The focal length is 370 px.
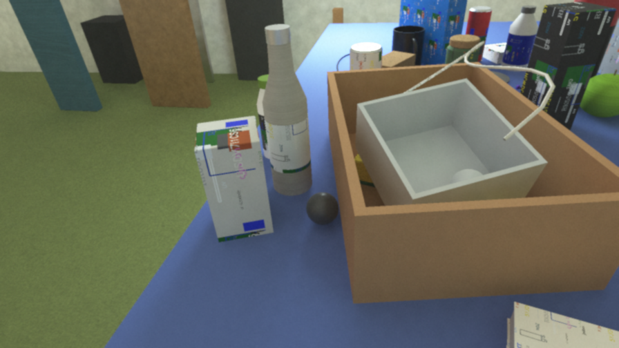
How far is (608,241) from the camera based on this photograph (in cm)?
34.0

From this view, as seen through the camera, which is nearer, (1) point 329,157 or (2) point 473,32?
(1) point 329,157

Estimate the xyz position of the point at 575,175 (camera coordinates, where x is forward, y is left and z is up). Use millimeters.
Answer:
(395, -287, -1)

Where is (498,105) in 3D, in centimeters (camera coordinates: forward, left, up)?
(54.8, -28.3, 10.2)

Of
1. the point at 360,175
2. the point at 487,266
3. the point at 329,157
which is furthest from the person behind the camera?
the point at 329,157

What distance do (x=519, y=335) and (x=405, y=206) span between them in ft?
0.483

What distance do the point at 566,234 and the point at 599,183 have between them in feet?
0.249

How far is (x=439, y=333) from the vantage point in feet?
1.146

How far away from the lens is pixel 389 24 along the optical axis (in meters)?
1.405

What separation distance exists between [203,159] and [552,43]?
57.2 cm

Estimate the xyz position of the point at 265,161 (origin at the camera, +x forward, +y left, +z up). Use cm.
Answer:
(62.7, 7.5, 2.2)

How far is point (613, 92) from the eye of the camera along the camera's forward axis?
2.103ft

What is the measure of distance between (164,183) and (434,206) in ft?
5.696

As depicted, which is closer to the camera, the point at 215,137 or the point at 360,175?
the point at 215,137

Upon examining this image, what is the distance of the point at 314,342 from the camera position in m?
0.349

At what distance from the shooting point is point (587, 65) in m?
0.588

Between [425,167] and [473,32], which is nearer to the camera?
[425,167]

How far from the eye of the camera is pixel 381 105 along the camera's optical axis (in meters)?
0.475

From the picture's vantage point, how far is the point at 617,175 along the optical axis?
34.2 cm

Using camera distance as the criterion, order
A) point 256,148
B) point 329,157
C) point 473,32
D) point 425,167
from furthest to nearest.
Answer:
point 473,32
point 329,157
point 425,167
point 256,148

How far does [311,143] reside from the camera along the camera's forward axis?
670mm

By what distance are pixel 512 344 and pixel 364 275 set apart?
0.461ft

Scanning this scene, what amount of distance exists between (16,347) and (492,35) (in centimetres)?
179.9
